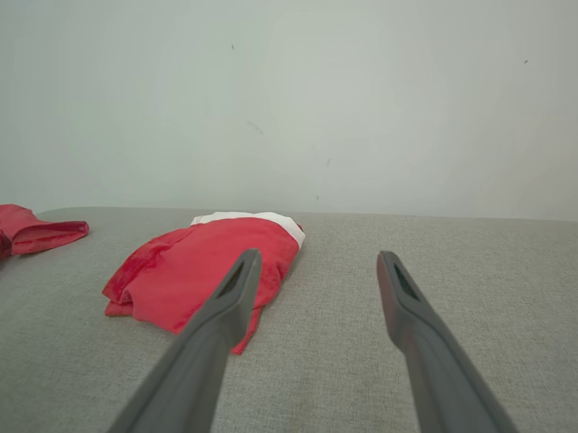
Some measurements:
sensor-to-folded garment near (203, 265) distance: 0.285 m
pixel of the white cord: can't see any white cord
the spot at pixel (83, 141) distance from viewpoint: 0.814 m
